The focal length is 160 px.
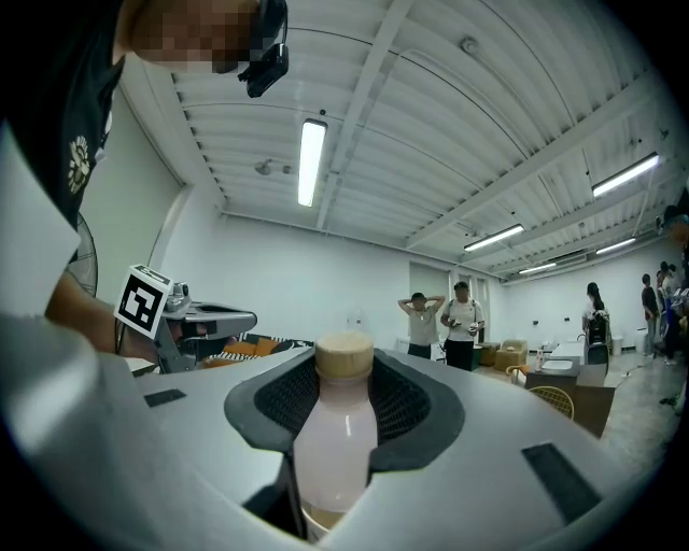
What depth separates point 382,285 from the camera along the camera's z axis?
3.415m

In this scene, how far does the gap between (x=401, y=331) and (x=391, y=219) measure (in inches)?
91.28

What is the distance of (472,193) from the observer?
185.8 centimetres

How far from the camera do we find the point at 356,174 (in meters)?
1.946

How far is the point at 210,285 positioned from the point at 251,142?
8.206ft

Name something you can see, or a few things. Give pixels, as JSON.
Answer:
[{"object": "container", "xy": [335, 429]}]

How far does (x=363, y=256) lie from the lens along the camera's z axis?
3.458 metres

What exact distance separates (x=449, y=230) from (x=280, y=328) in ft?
12.295

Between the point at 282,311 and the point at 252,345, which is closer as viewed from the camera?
the point at 252,345

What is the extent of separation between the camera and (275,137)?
146.8cm

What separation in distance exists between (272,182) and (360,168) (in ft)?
4.493

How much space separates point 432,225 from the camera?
2723 mm

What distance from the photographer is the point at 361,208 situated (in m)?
2.655

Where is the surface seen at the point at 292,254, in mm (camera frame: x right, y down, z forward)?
(-1014, -348, 3089)

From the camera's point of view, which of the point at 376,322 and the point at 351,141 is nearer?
the point at 351,141

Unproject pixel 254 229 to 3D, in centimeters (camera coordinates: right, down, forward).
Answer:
(-181.3, -86.2, 301.0)

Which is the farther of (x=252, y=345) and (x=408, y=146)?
(x=252, y=345)

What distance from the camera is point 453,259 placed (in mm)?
3936
